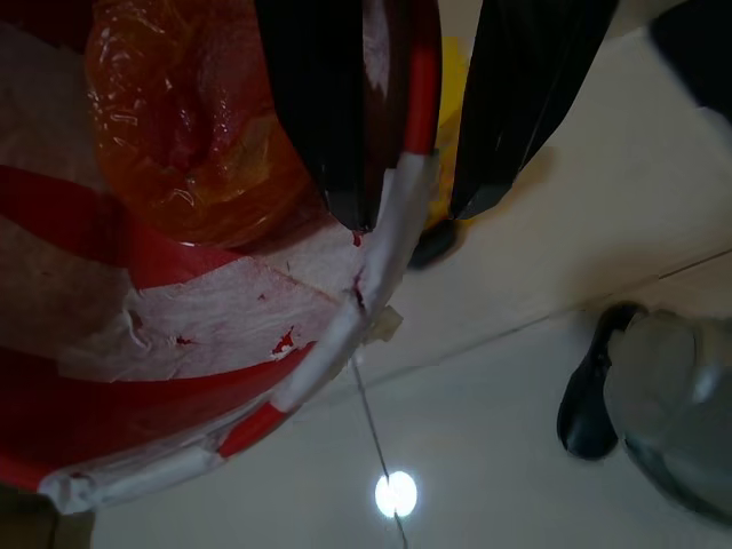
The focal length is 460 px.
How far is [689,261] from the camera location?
22.54 inches

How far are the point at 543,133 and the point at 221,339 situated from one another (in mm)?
124

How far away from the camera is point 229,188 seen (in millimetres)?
120

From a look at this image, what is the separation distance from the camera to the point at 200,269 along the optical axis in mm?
165

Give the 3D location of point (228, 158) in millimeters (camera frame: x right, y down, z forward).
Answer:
(-36, -29, 120)

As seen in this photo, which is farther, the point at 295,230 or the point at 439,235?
the point at 439,235

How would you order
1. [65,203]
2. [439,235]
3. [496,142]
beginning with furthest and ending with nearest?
[439,235], [65,203], [496,142]

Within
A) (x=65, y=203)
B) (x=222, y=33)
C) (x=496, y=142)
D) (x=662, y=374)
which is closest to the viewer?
(x=496, y=142)

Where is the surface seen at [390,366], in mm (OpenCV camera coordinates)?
(34, 138, 656)

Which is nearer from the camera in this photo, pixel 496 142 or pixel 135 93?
pixel 496 142

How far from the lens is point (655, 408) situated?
0.247 m

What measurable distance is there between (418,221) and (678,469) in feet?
0.786

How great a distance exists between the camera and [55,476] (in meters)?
0.099

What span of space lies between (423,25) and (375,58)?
0.036 ft

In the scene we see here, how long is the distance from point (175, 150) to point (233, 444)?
77mm

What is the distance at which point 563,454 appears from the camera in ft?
1.898

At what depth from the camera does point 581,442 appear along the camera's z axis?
0.534 meters

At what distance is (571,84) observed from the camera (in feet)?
0.225

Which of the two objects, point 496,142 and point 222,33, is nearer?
point 496,142

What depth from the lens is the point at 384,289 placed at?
0.085 meters

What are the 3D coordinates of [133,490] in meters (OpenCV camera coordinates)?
(-0.049, 0.046, 0.096)

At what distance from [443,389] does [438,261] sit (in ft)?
0.588

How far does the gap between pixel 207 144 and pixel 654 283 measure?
2.016 ft
